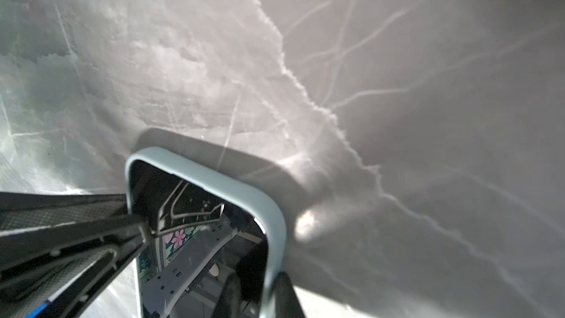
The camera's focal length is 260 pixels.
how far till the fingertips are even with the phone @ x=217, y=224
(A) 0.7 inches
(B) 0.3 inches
A
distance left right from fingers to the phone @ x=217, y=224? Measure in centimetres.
1.4 centimetres to the left
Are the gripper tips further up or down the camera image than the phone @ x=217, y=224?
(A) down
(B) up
A
